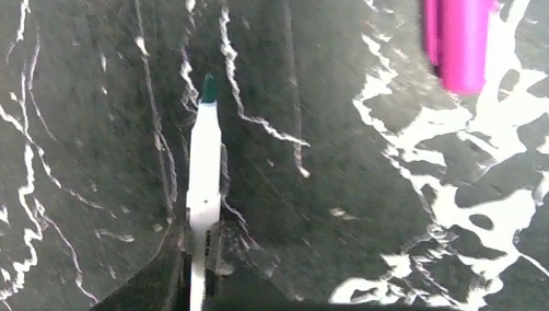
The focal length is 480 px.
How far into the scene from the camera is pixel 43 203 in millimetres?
154

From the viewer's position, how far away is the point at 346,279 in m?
0.16

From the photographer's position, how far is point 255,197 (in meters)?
0.15

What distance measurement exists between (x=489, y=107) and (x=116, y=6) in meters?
0.10

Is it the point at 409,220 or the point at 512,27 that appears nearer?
the point at 512,27

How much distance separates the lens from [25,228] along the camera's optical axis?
0.524 feet

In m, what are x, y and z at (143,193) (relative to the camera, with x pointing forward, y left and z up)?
(0.150, 0.043, -0.012)

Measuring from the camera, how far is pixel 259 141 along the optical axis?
14.0cm

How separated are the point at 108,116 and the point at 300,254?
2.98 inches

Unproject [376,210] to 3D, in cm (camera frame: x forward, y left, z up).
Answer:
(14.9, -3.1, -1.7)

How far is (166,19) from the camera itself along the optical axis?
0.12 m

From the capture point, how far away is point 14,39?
0.421 ft

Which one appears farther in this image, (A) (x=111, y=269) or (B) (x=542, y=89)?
(A) (x=111, y=269)

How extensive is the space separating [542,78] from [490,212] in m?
0.04

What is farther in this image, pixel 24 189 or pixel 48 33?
pixel 24 189

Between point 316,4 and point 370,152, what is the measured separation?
4.4cm

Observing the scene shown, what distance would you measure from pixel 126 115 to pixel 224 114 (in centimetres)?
3.0

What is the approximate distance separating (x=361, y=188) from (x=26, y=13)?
10.7 centimetres

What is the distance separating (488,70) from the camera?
0.13 m

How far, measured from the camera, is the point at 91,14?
12.4 centimetres

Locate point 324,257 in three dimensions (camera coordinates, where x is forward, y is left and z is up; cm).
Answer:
(15.8, -1.6, -3.4)
